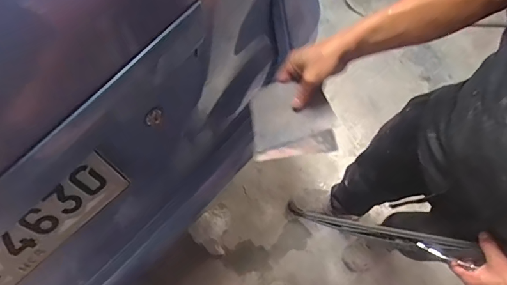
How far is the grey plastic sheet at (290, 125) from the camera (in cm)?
65.7
